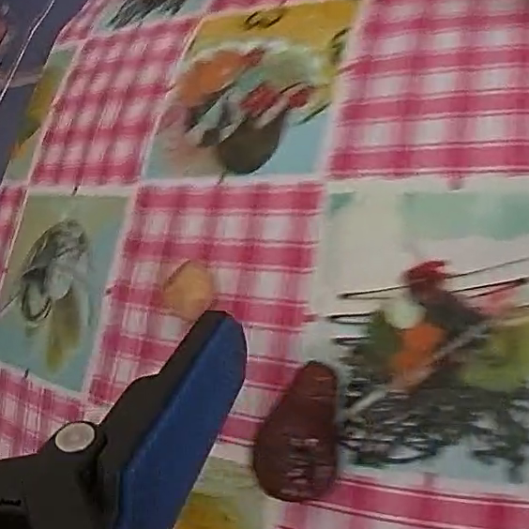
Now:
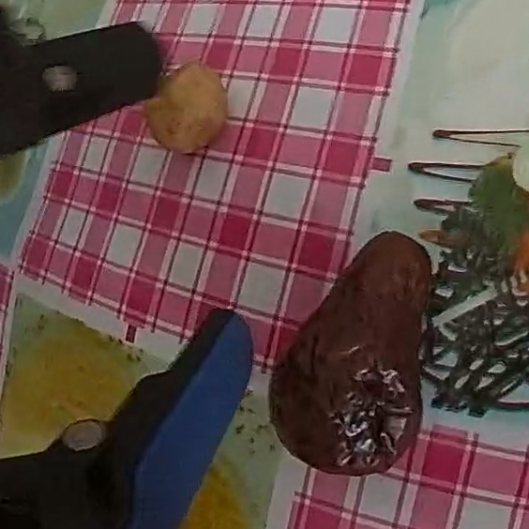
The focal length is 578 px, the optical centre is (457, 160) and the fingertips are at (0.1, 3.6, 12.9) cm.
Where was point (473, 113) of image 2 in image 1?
[363, 279]
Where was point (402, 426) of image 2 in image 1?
[324, 471]
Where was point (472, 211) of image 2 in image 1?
[366, 342]
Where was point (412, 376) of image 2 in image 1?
[328, 442]
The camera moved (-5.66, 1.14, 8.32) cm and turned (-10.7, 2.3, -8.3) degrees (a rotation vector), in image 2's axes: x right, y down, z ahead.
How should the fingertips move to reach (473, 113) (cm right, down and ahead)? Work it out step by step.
Same point in image 1: (363, 279)
Lens distortion: small
Without the rotation = (363, 279) rotated by (10.7, -2.3, 8.3) degrees = (333, 154)
Shift in x = 333 - 473 = -140 px
Pixels from centre = 333 - 457 = -124 px
Depth = (focal length * move right - pixels from centre * move ahead) / shift = (578 * (-5.66) - (-124) * 8.32) / (-140) = (-3271.48 - (-1031.68)) / (-140) = -2239.8 / (-140) = 16.0 cm
Right of the camera = (x - centre x) * depth / focal length = (473 - 457) * 16.0 / 578 = 0.4 cm
Down from the camera = (y - centre y) * depth / focal length = (113 - 160) * 16.0 / 578 = -1.3 cm
Offset = (right, down, depth) - fingertips = (0.4, -1.3, 16.0) - (0.1, 3.6, 12.9) = (0.3, -4.9, 3.1) cm
Between the fingers? no
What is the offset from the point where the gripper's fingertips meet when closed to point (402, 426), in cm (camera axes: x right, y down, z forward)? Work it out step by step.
Same point in image 1: (324, 471)
Lens distortion: too large to triangulate
Depth ≈ 11.2 cm
Right of the camera ≈ -1.1 cm
Down from the camera ≈ 5.6 cm
Offset = (right, down, depth) - fingertips = (-1.1, 5.6, 11.2) - (0.1, 3.6, 12.9) = (-1.2, 2.0, -1.7) cm
Between the fingers? maybe
